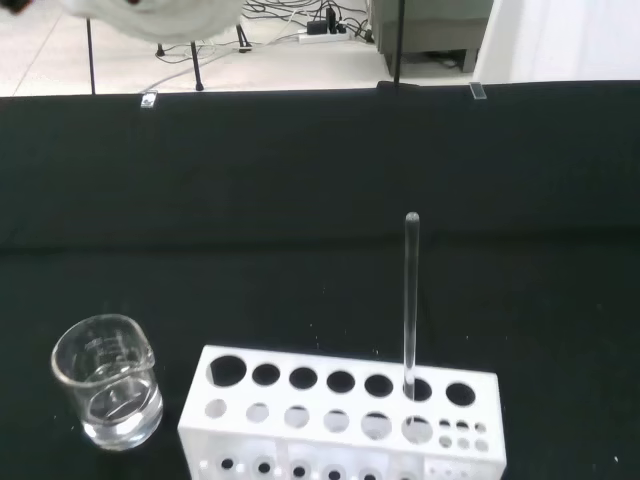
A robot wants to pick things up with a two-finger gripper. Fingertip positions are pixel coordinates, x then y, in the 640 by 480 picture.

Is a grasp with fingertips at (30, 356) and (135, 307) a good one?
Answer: No

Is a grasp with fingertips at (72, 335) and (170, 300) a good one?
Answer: No

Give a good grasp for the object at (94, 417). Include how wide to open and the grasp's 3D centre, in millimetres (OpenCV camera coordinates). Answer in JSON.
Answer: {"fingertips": [[47, 396], [161, 345]], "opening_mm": 90, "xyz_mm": [-171, 102, 486]}

